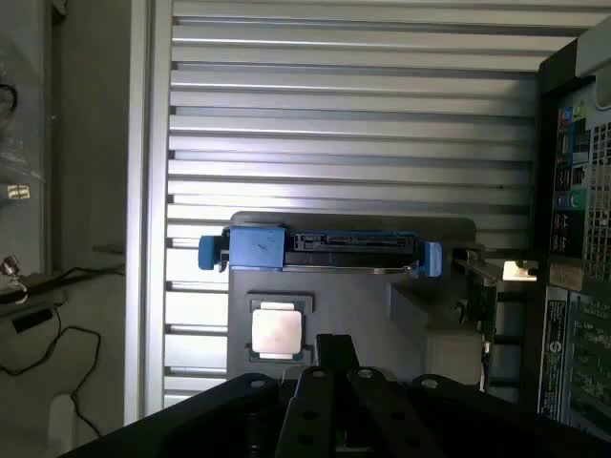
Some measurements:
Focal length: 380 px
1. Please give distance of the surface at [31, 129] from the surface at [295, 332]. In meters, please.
About 1.13 m
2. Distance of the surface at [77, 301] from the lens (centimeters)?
About 121 cm
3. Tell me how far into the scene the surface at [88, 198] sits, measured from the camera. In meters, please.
About 1.18 m
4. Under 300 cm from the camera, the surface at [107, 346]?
Yes
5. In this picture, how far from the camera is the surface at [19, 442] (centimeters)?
About 124 cm
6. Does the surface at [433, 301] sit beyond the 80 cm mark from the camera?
No
